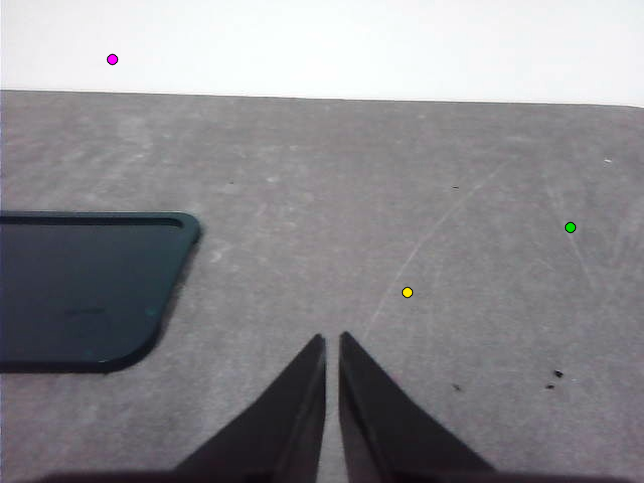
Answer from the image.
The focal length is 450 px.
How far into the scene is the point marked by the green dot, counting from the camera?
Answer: 40.5cm
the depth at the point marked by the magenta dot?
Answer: 66.3cm
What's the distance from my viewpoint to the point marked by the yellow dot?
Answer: 32.3cm
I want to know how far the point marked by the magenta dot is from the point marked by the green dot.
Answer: 64.1cm
